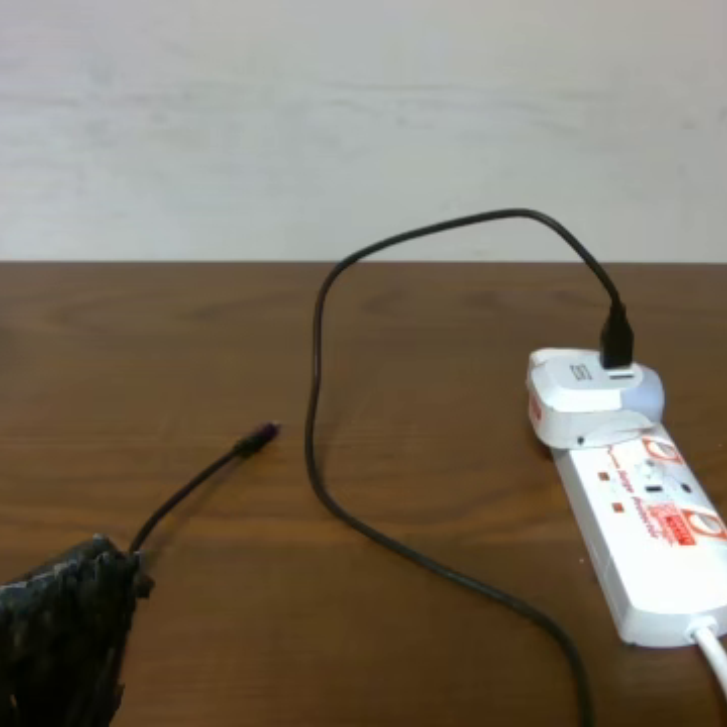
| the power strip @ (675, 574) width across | 62 mm |
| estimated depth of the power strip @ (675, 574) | 274 mm |
